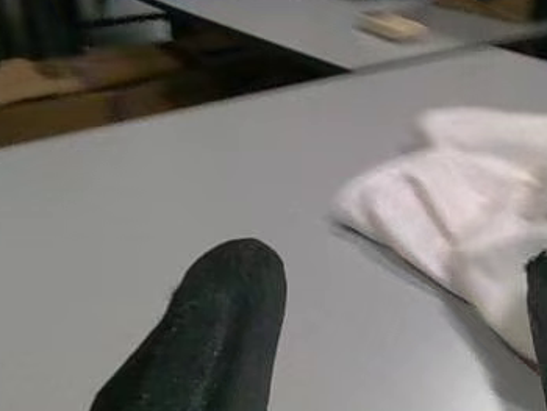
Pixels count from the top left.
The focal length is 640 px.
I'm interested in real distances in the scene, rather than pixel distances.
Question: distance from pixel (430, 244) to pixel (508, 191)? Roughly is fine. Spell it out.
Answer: Seven centimetres.

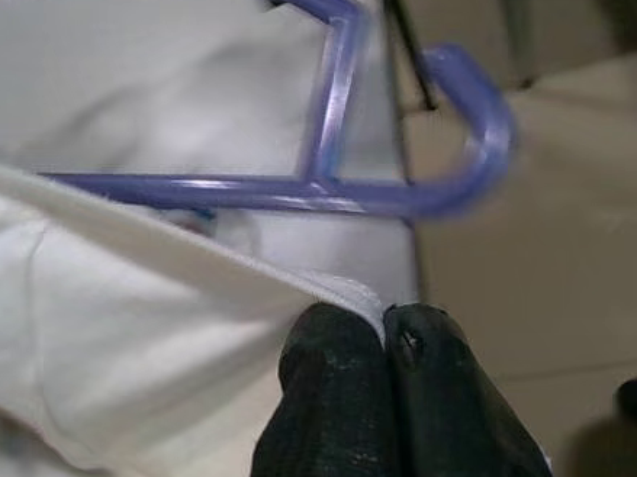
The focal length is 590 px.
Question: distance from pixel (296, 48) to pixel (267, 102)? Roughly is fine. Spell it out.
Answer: Three centimetres.

